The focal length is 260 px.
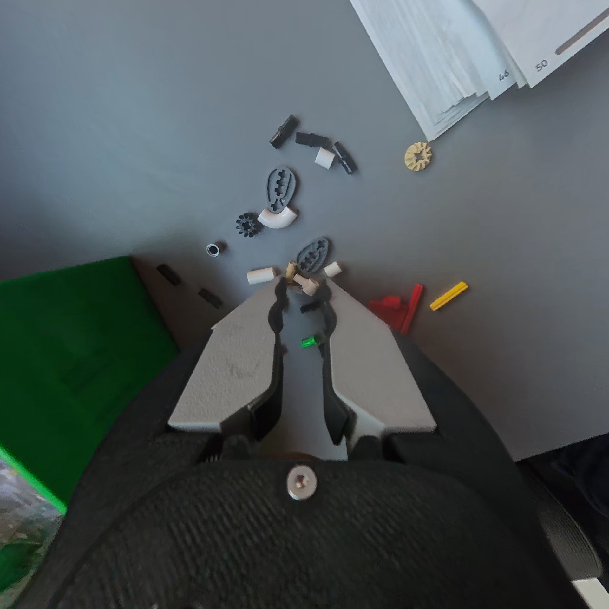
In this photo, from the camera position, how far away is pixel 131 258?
15.8 cm

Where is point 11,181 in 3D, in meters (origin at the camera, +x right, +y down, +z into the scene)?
(-0.164, -0.069, 0.143)

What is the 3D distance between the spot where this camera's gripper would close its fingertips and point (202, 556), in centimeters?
12.5

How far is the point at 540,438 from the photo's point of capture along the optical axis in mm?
204

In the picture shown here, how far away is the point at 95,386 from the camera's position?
0.365 feet

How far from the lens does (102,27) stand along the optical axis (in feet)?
0.377

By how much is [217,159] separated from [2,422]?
0.439 ft

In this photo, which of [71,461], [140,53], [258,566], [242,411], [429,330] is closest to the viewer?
[258,566]

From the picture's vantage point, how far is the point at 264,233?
0.149 meters

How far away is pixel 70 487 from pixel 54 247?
0.458ft

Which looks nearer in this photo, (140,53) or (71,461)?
(71,461)

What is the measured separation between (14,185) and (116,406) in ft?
0.459

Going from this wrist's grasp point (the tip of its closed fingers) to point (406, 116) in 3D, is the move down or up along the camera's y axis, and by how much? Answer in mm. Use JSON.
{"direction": "up", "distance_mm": 76}

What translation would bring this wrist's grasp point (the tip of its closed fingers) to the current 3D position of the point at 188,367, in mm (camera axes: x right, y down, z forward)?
(-36, 34, -73)

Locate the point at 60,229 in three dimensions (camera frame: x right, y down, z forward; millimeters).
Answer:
(-146, -45, 153)

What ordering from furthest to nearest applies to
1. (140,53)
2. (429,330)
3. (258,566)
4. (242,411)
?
(429,330), (140,53), (242,411), (258,566)

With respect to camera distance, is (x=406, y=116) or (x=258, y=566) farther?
(x=406, y=116)

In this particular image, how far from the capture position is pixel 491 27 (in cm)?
9.8

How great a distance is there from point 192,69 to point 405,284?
0.508 feet

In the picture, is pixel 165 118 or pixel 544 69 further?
pixel 165 118

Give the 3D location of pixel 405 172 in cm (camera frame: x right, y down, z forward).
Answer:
(5.2, -6.9, 13.3)

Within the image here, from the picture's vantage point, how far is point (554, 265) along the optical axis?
148mm

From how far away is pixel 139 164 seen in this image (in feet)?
0.449

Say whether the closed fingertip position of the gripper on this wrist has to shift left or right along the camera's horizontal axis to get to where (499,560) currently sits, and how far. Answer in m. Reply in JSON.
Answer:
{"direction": "right", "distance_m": 0.031}

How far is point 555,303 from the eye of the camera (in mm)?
157

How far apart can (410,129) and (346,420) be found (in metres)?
0.136

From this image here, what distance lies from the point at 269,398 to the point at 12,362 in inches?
3.46
